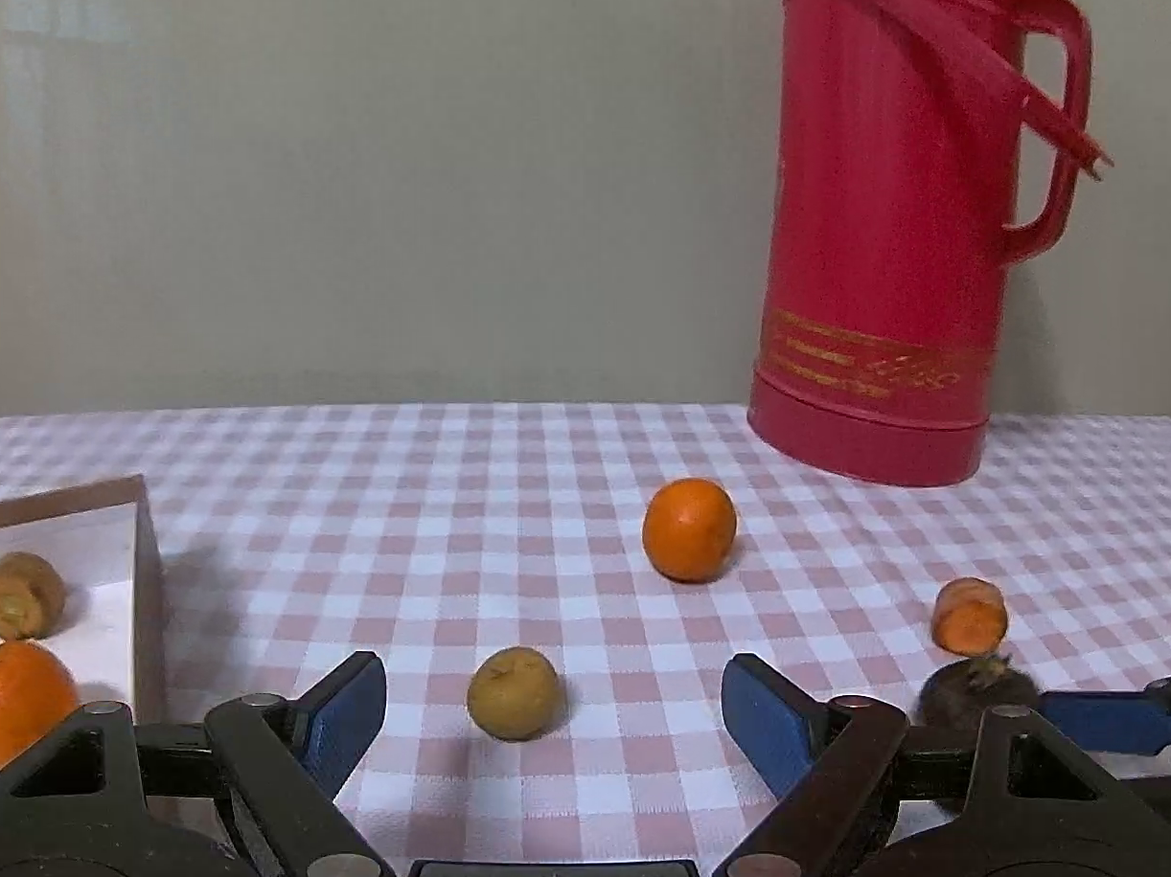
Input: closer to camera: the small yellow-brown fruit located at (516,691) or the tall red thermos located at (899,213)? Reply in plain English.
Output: Of the tall red thermos located at (899,213) and the small yellow-brown fruit located at (516,691), the one nearer the lens is the small yellow-brown fruit.
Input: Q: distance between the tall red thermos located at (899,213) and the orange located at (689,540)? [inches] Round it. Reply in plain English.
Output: Measured point to point, the tall red thermos located at (899,213) and the orange located at (689,540) are 8 inches apart.
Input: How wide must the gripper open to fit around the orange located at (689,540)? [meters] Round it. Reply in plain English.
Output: The estimated width of the orange located at (689,540) is 0.04 meters.
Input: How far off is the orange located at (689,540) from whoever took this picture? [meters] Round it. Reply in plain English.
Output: The range from the camera to the orange located at (689,540) is 0.26 meters.
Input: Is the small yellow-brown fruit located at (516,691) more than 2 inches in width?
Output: Nope
